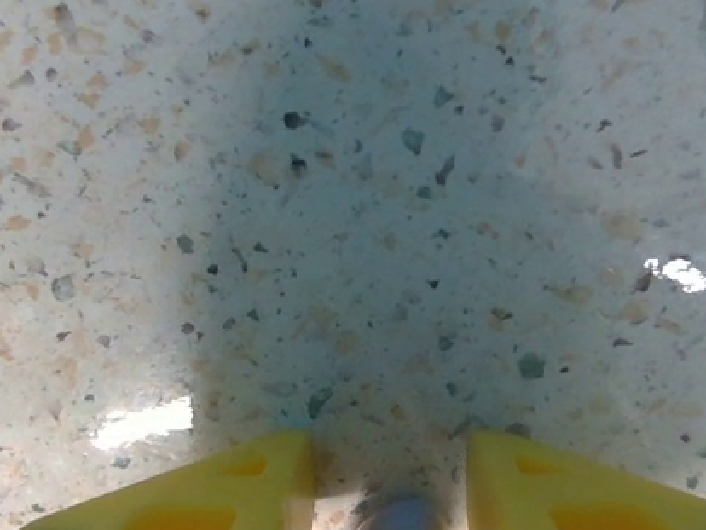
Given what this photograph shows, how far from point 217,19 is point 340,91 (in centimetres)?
1.6

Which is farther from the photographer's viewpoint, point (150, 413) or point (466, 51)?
point (150, 413)

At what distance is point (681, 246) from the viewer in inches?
3.14

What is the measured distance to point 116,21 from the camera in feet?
0.246

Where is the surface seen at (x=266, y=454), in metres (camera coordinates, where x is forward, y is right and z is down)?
(0.085, -0.011, 0.023)

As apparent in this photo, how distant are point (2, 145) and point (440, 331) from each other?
0.193 feet

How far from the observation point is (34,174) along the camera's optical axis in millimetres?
82

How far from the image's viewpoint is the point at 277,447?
8.7 cm

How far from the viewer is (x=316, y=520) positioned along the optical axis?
0.324 ft

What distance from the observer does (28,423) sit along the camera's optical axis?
9.6 cm

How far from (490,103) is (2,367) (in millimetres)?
73

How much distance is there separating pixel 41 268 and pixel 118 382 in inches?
0.72

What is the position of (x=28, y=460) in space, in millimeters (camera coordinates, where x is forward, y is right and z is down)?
(98, -46, 28)

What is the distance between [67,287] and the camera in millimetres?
88

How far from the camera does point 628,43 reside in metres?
0.072

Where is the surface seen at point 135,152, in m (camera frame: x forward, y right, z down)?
(0.080, -0.026, -0.014)

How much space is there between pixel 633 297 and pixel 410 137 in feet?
0.113

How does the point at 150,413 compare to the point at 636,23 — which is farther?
the point at 150,413

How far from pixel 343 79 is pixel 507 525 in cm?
5.1

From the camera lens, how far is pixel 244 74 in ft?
0.250
